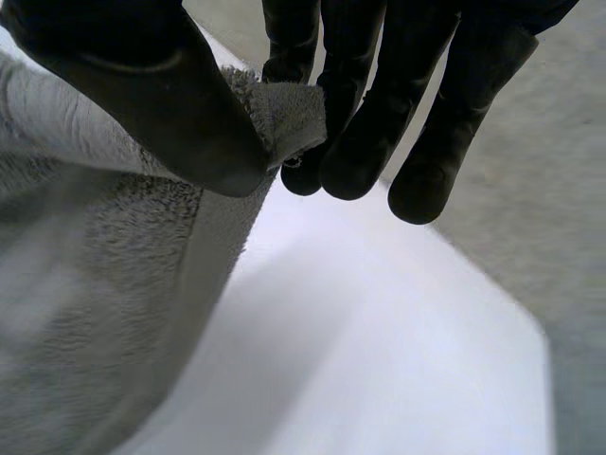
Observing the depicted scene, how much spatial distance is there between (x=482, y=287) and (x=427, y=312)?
0.557 feet

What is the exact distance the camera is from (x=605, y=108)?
0.458 meters

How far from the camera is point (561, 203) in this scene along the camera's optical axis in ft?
1.690

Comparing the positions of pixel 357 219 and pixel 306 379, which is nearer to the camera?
pixel 306 379

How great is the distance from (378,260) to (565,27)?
36.4 centimetres

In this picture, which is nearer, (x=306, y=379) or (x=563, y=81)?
(x=306, y=379)

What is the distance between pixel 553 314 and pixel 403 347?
0.327m

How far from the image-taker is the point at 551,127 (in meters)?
0.492

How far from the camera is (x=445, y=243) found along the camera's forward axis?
0.618m

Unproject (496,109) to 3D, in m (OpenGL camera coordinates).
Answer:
(0.275, 0.160, -0.516)

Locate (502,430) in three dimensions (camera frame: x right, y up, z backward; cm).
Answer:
(21.7, -22.1, -39.5)

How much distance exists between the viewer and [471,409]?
1.283ft

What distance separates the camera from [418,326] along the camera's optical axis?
0.440 m

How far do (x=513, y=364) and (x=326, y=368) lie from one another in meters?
0.301

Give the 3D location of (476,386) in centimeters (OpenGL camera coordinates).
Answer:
(20.1, -18.3, -41.9)

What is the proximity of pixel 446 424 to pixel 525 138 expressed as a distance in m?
0.386

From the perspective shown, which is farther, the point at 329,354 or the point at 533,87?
the point at 533,87

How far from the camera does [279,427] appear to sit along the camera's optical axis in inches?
10.98

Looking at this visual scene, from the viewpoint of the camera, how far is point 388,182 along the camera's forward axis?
0.633 metres

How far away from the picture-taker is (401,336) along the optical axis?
0.412 m

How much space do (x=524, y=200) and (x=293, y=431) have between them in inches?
18.14
